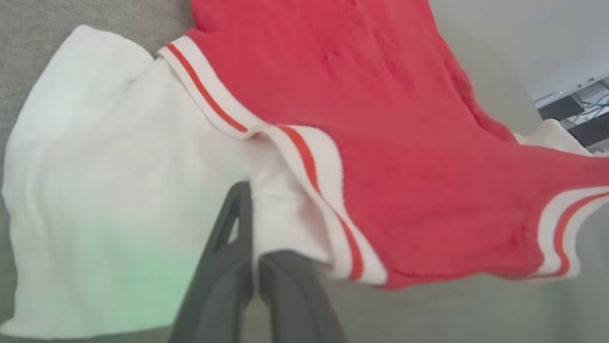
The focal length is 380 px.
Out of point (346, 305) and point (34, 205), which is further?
point (346, 305)

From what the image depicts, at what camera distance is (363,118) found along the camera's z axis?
25.2cm

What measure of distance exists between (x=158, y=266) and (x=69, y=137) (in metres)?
0.061

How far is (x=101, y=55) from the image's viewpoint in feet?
0.518

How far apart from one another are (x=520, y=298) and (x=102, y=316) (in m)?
0.317

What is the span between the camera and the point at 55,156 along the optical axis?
0.136m

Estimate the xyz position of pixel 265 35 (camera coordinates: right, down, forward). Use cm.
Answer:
(-2.3, -8.1, 22.4)

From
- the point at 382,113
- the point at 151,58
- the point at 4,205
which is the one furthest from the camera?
the point at 382,113

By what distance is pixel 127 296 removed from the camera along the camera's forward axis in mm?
139

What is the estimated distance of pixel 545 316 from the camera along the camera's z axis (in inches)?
14.02

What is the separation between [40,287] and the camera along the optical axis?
12.9 cm

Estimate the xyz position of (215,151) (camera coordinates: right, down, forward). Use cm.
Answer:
(-3.9, -0.8, 16.3)

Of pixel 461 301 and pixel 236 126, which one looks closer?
pixel 236 126

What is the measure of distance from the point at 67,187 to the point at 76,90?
0.042 meters

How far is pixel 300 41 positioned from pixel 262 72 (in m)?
0.052

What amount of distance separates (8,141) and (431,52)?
1.131 ft

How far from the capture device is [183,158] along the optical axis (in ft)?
0.521

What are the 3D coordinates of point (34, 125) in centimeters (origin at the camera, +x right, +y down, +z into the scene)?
(-10.4, -1.7, 13.7)

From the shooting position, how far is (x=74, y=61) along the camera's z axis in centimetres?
15.1

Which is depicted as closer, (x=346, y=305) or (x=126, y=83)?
(x=126, y=83)

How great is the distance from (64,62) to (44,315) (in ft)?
0.325

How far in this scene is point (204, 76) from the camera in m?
0.181

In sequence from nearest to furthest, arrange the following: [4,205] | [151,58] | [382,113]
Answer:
[4,205] → [151,58] → [382,113]
